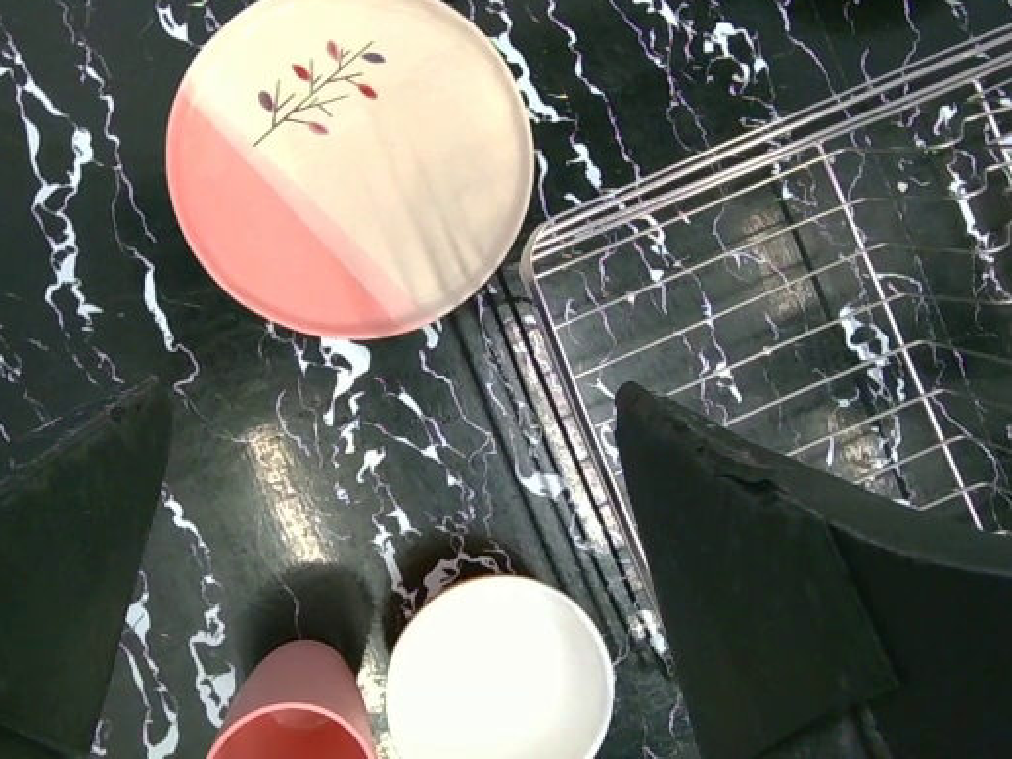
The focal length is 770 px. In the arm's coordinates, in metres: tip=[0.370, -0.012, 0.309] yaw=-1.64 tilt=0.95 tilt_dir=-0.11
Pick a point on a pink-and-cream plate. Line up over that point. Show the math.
Pink-and-cream plate: at (353, 141)
Spot straight below the gripper: (367, 374)
Gap right in the image: about -0.011 m
Gap up in the image: about 0.134 m
Image right, in the arm's axes = (cos(yaw), sin(yaw)) = (cos(-1.64), sin(-1.64)) = (-0.069, -0.998)
Image up, in the arm's axes = (-sin(yaw), cos(yaw)) = (0.998, -0.069)
Move = gap right * image right + gap up * image up = -0.011 * (-0.069, -0.998) + 0.134 * (0.998, -0.069) = (0.134, 0.002) m
Goal = tip + move = (0.370, -0.012) + (0.134, 0.002) = (0.504, -0.010) m
Distance to move = sqrt(0.134^2 + 0.002^2) = 0.134 m
Already lined up (within 0.02 m)? 0.134 >= 0.02, so no
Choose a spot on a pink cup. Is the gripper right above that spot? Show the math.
Pink cup: at (306, 681)
Spot straight below the gripper: (367, 374)
Gap right in the image: about -0.028 m
Gap up in the image: about -0.144 m
Image right, in the arm's axes = (cos(yaw), sin(yaw)) = (cos(-1.64), sin(-1.64)) = (-0.069, -0.998)
Image up, in the arm's axes = (-sin(yaw), cos(yaw)) = (0.998, -0.069)
Move = gap right * image right + gap up * image up = -0.028 * (-0.069, -0.998) + (-0.144) * (0.998, -0.069) = (-0.142, 0.038) m
Goal = tip + move = (0.370, -0.012) + (-0.142, 0.038) = (0.228, 0.026) m
Distance to move = sqrt((-0.142)^2 + 0.038^2) = 0.147 m
Lined up (within 0.02 m)? 0.147 >= 0.02, so no
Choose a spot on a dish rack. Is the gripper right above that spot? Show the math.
Dish rack: at (815, 280)
Spot straight below the gripper: (367, 374)
Gap right in the image: about 0.273 m
Gap up in the image: about 0.060 m
Image right, in the arm's axes = (cos(yaw), sin(yaw)) = (cos(-1.64), sin(-1.64)) = (-0.069, -0.998)
Image up, in the arm's axes = (-sin(yaw), cos(yaw)) = (0.998, -0.069)
Move = gap right * image right + gap up * image up = 0.273 * (-0.069, -0.998) + 0.060 * (0.998, -0.069) = (0.041, -0.277) m
Goal = tip + move = (0.370, -0.012) + (0.041, -0.277) = (0.411, -0.289) m
Distance to move = sqrt(0.041^2 + (-0.277)^2) = 0.280 m
Lined up (within 0.02 m)? 0.280 >= 0.02, so no
